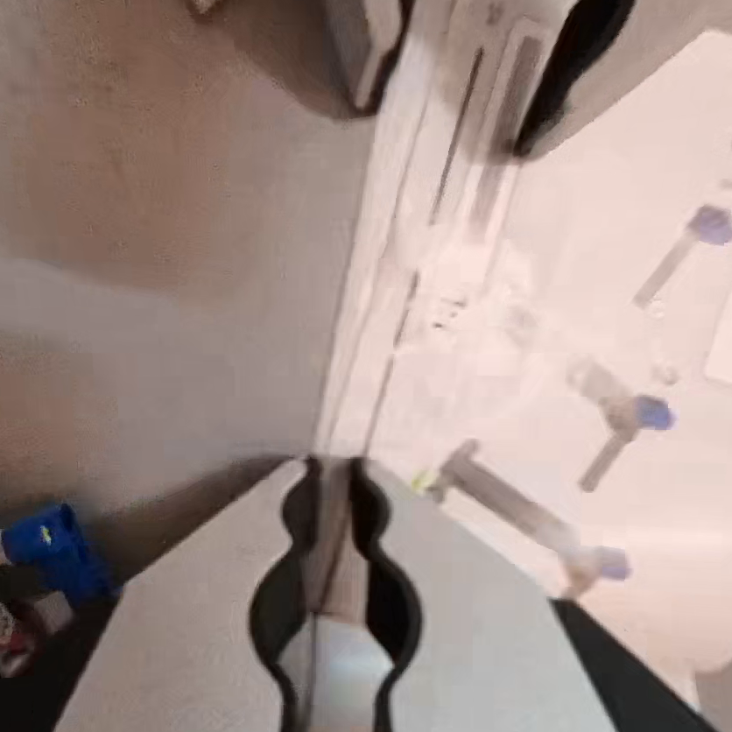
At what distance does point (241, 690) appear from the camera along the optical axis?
73mm

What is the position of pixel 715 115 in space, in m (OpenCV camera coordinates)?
(0.072, -0.049, 0.167)

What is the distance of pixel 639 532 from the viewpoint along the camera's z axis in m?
0.16

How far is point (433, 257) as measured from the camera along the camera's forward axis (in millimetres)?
158

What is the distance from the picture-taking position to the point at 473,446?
0.16 metres

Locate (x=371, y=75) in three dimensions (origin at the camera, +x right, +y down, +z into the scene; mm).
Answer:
(0, -48, 140)

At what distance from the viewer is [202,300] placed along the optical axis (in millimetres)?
151

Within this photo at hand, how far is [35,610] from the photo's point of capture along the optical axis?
0.12m

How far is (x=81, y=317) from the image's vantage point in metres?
0.15

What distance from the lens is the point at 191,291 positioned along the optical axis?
150mm

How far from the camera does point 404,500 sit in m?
0.11
